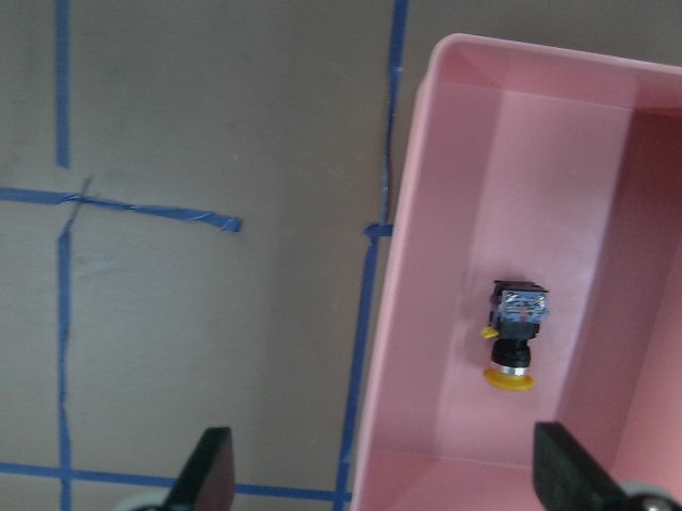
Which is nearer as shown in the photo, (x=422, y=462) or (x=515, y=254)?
(x=515, y=254)

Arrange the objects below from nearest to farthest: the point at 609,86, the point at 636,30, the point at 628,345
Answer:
the point at 609,86 < the point at 636,30 < the point at 628,345

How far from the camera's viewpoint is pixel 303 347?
0.395 metres

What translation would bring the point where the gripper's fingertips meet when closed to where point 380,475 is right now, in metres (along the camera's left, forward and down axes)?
(-0.018, 0.227, 0.114)

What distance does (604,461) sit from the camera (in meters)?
0.415

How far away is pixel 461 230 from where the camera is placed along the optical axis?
372 mm

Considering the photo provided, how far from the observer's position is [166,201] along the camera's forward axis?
371mm

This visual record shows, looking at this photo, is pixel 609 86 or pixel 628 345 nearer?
pixel 609 86

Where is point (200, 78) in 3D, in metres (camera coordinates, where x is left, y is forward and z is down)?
(0.101, 0.352, -0.128)

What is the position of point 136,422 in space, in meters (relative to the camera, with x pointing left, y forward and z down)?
(0.171, 0.411, 0.137)

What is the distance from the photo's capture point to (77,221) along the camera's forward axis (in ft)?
1.229

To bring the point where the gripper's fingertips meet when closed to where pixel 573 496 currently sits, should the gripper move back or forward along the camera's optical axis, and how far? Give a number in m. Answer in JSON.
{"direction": "back", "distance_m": 0.041}

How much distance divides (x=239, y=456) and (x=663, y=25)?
45.9 centimetres

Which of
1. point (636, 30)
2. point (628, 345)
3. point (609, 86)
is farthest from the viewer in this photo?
point (628, 345)

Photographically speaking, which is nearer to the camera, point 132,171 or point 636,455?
point 132,171

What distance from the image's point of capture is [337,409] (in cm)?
40.6

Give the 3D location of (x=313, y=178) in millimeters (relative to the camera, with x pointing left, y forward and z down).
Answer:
(21, 366, -59)

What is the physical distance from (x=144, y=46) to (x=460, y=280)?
11.27 inches

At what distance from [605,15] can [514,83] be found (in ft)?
0.269

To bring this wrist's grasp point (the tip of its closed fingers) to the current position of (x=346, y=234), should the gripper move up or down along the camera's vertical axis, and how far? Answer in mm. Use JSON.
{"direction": "up", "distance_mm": 75}

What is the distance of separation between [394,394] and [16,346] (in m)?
0.307

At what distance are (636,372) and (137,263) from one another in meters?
0.405

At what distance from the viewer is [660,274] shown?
380 millimetres

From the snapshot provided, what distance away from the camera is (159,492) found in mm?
424

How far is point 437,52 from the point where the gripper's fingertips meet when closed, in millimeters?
194

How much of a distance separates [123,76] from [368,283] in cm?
23.3

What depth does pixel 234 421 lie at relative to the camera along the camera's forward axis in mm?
410
